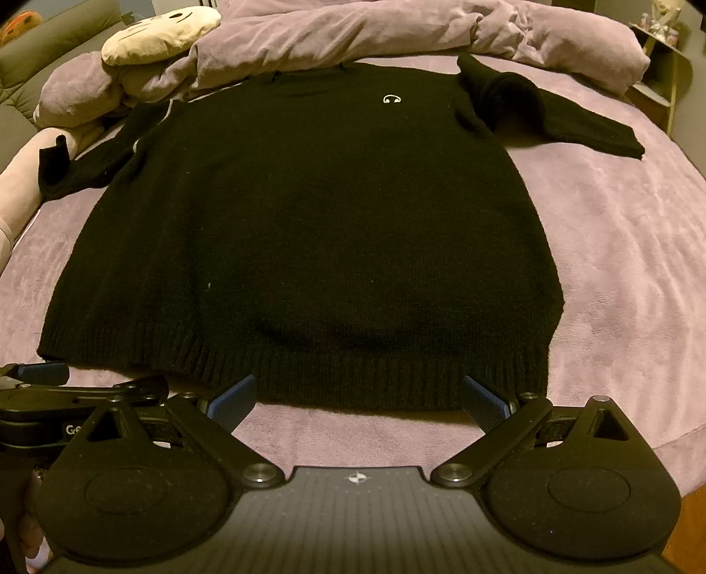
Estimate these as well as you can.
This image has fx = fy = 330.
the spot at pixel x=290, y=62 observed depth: 55.4 cm
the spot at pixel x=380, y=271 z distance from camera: 25.8 cm
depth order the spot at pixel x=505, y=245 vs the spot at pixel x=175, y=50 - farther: the spot at pixel x=175, y=50
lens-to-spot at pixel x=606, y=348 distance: 22.2 cm
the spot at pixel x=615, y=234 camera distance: 26.5 cm
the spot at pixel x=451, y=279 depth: 24.8 cm
